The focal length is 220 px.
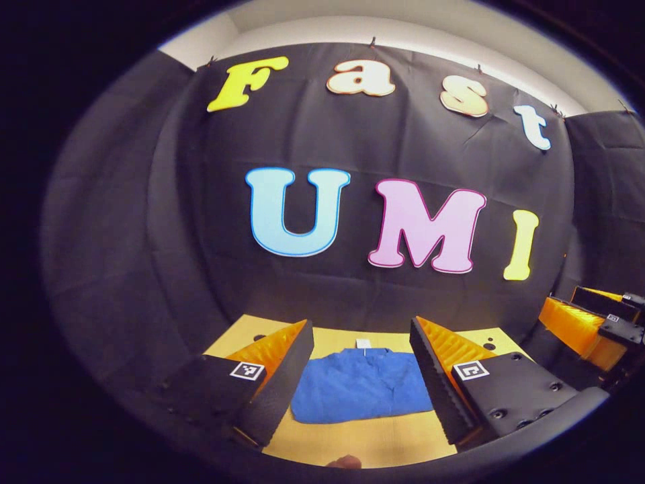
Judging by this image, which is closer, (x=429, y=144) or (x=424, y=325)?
(x=424, y=325)

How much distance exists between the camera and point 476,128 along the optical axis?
510 mm

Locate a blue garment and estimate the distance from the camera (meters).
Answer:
(361, 386), 0.435 meters

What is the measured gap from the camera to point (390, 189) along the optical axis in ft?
2.008

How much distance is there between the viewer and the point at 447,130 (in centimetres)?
53.6

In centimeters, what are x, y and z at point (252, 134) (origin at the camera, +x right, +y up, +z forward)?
(-26.0, 41.7, 63.3)

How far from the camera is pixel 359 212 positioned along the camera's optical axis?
653 mm

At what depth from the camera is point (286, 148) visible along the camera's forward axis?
641 mm

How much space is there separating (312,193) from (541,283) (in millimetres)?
1024

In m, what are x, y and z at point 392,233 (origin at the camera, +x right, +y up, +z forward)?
(0.214, 0.030, 0.634)

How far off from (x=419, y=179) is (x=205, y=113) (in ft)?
2.855

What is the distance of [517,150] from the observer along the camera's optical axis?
1.552ft

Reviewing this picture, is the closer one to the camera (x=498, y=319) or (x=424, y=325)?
(x=424, y=325)

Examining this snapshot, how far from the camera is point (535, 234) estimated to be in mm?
516

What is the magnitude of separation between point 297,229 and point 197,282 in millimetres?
576

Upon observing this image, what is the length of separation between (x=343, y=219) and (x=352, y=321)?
1.414 ft

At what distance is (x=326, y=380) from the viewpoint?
473 mm

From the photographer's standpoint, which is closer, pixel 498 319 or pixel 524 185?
pixel 524 185
